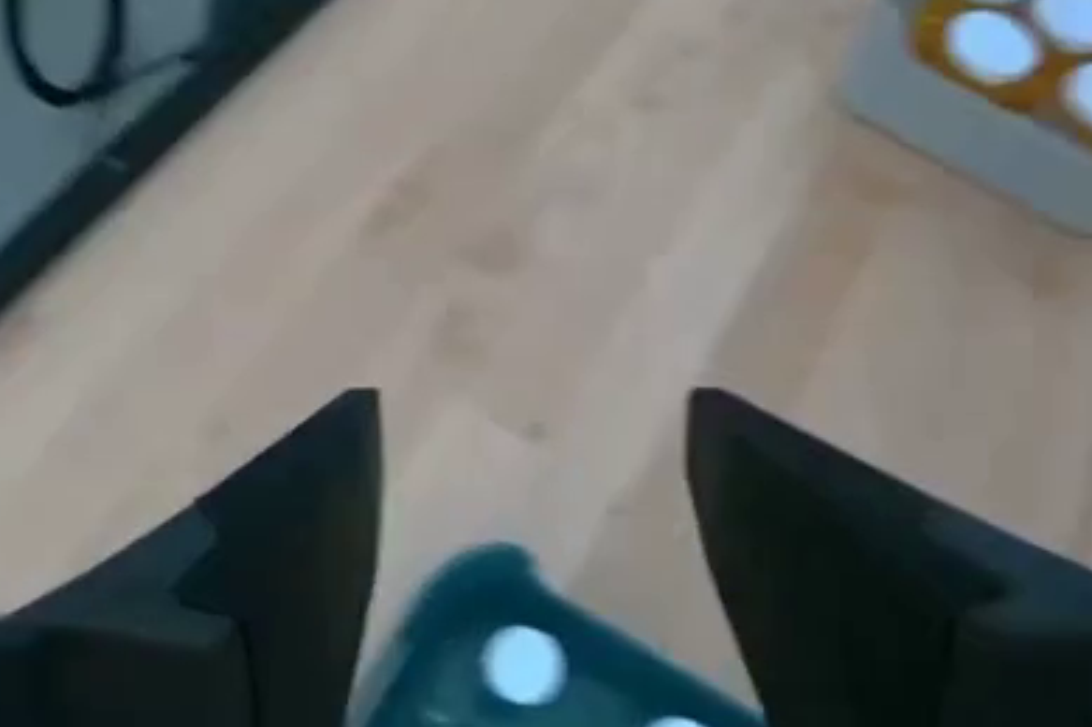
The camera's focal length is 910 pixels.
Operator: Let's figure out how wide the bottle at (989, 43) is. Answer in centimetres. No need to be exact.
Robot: 5 cm, roughly.
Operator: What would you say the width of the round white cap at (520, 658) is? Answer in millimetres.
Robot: Best guess: 30 mm.
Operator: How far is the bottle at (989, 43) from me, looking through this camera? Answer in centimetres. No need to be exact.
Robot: Estimated at 48 cm.
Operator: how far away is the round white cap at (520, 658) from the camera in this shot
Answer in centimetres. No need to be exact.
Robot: The round white cap at (520, 658) sits about 33 cm away.
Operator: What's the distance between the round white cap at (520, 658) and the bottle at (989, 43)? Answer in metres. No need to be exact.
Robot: They're about 0.40 m apart.
